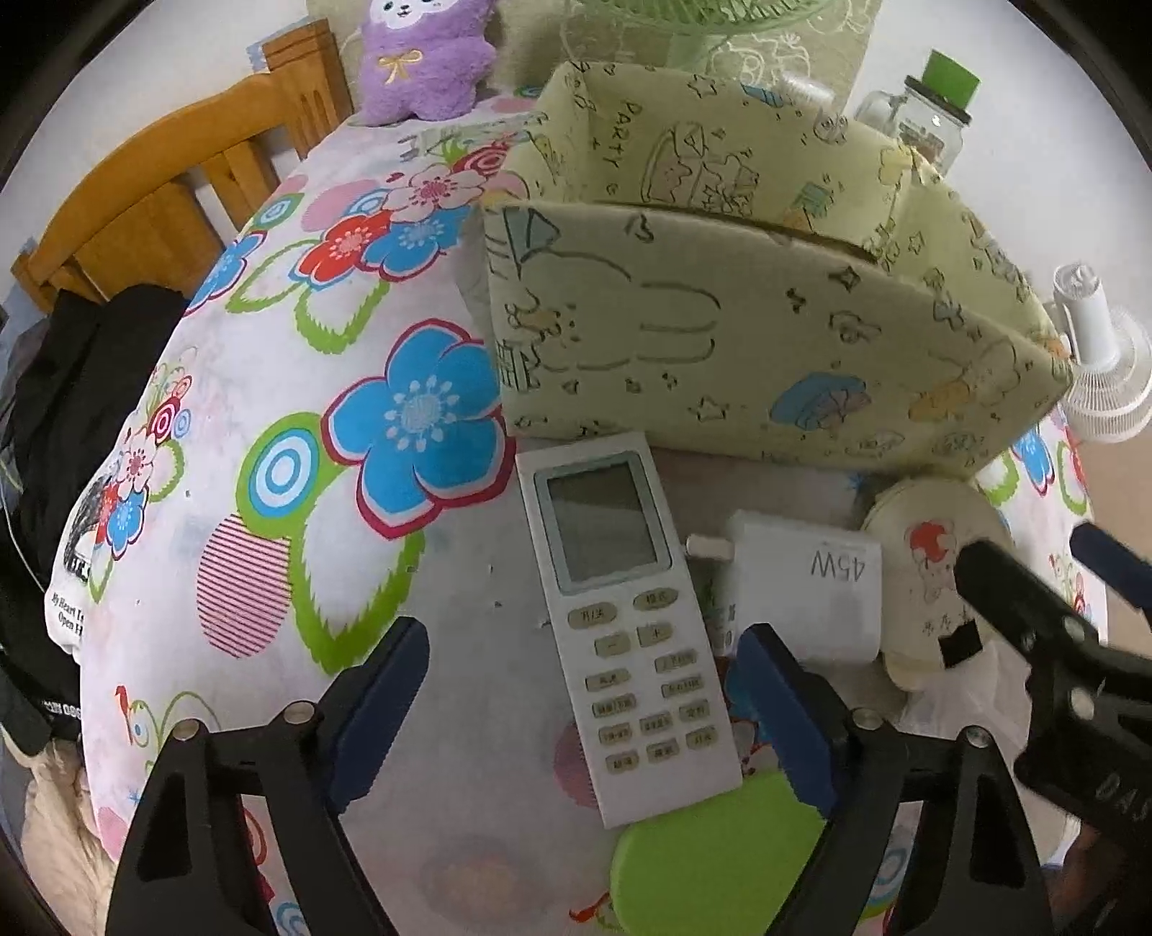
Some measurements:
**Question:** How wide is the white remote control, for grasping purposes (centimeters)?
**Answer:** 4.3 cm

